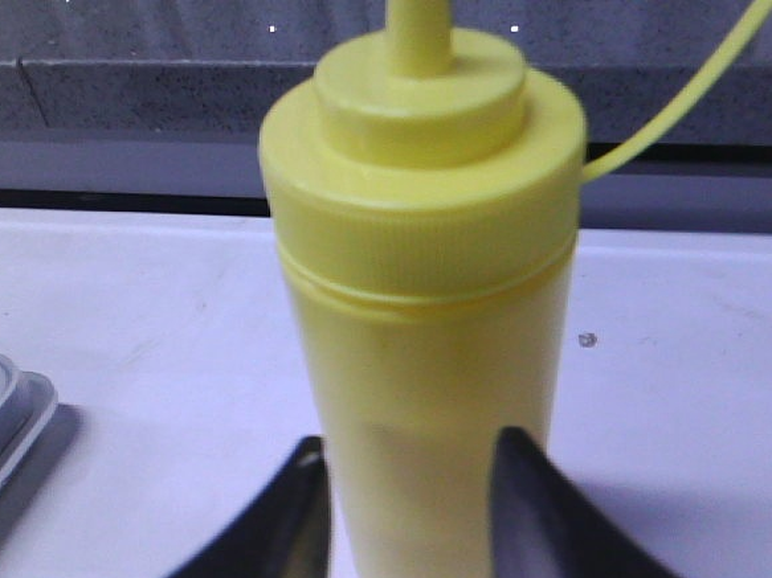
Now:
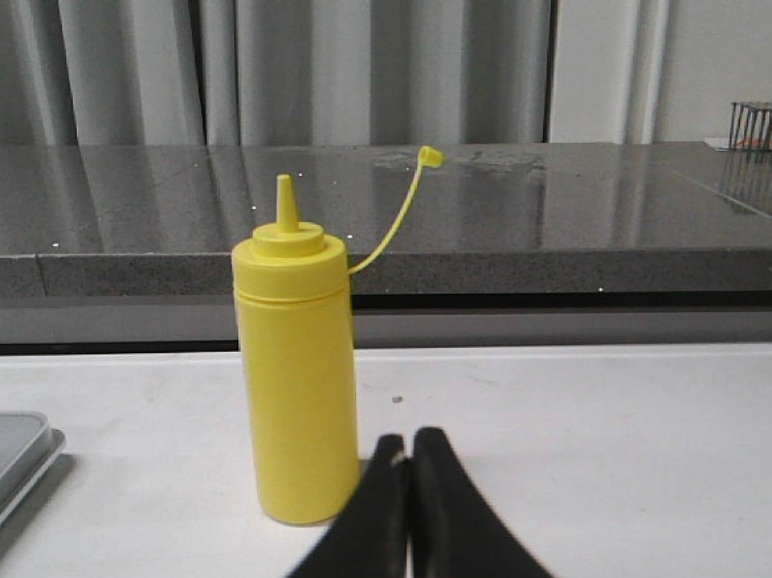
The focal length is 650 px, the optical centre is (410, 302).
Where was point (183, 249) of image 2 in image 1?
[238, 53]
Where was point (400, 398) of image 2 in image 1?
[593, 339]
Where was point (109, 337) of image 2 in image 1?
[149, 189]
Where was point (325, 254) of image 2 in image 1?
[527, 158]
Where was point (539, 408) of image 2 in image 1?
out of view
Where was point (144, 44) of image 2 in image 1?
out of view
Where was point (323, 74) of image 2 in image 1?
out of view
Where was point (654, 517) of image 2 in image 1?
out of view
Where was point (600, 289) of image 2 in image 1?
out of view
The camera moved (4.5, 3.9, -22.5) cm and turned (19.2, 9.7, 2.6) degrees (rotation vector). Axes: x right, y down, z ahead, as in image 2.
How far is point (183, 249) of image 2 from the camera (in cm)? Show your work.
Match in image 1: (238, 53)
Lens distortion: small
With the camera's turn undone = (238, 53) rotated by (-19.2, -9.7, -2.6) degrees = (122, 285)
Parallax in x = 122 - 183 = -61 px
Pixels from centre = 122 - 410 = -288 px
Depth = (focal length * move right - pixels from centre * move ahead) / parallax = (650 * 4.5 - (-288) * (-22.5)) / (-61) = (2925 - 6480) / (-61) = -3555 / (-61) = 58.3 cm
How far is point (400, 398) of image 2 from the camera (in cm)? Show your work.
Match in image 1: (593, 339)
Lens distortion: small
With the camera's turn undone = (593, 339) rotated by (-19.2, -9.7, -2.6) degrees = (494, 559)
Parallax in y = 559 - 398 = 161 px
Pixels from centre = 559 - 302 = 257 px
Depth = (focal length * move down - pixels from centre * move ahead) / parallax = (650 * 3.9 - 257 * (-22.5)) / 161 = (2535 - (-5782.5)) / 161 = 8317.5 / 161 = 51.7 cm
